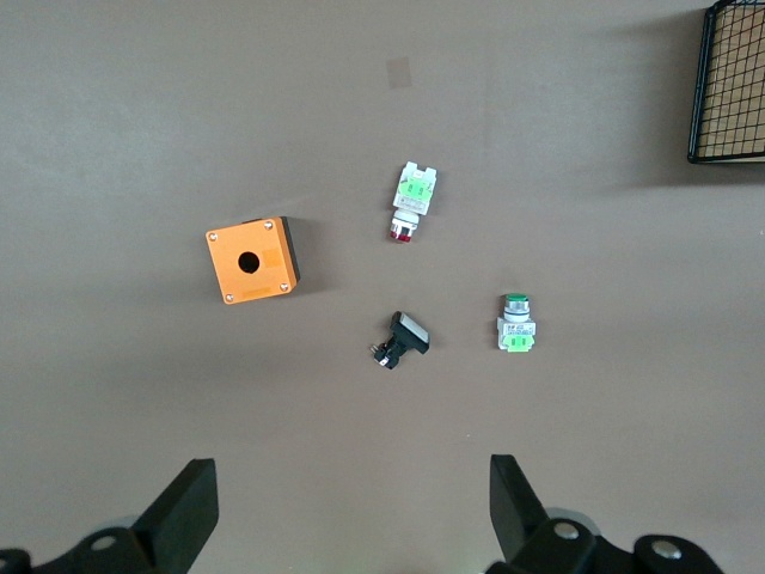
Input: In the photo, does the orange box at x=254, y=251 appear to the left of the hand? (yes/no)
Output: yes
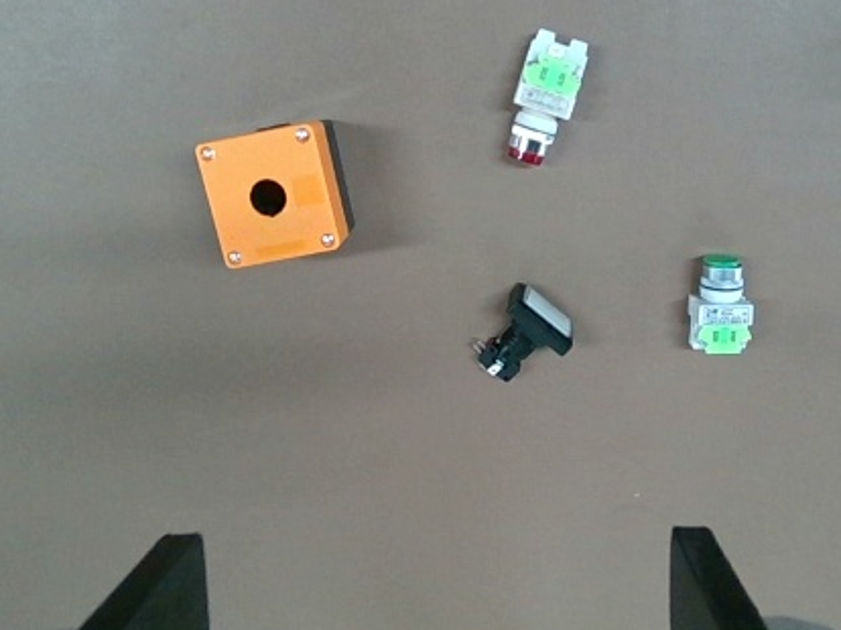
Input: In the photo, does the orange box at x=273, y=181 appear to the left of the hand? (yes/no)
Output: yes
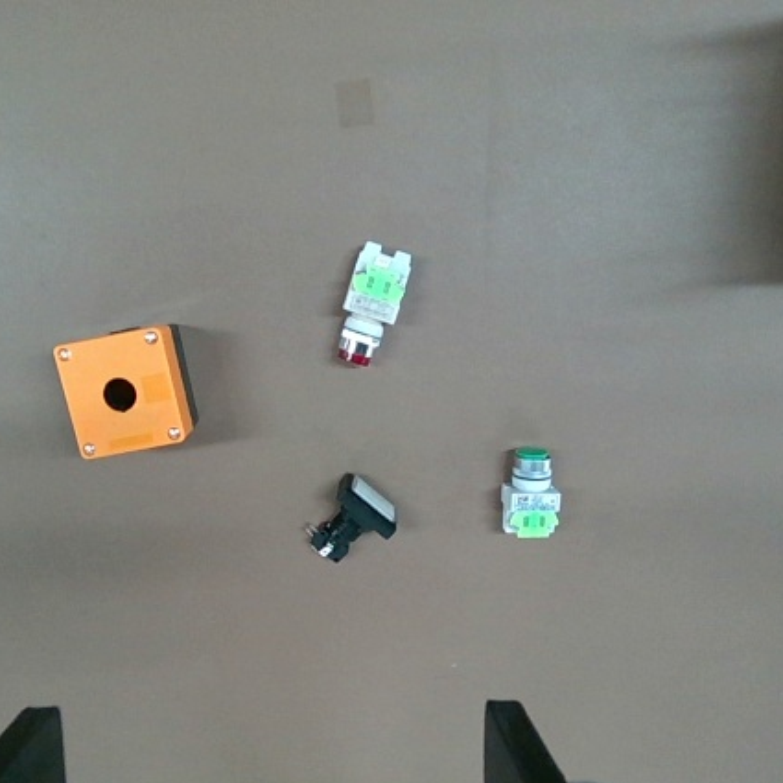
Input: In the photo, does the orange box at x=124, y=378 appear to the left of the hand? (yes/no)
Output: yes
